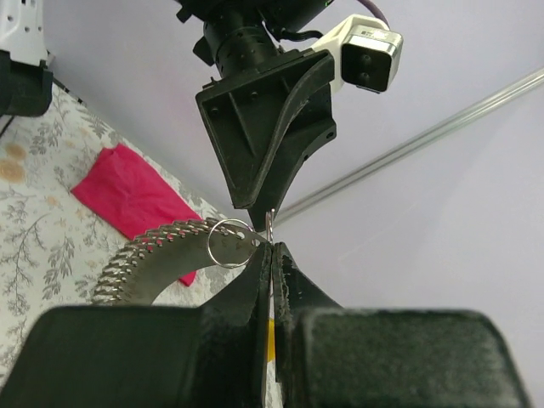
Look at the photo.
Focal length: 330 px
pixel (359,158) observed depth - 99cm
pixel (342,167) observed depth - 101cm
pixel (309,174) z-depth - 101cm
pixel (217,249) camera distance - 16cm
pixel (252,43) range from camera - 27cm
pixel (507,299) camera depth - 66cm
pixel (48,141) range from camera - 56cm
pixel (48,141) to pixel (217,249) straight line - 56cm
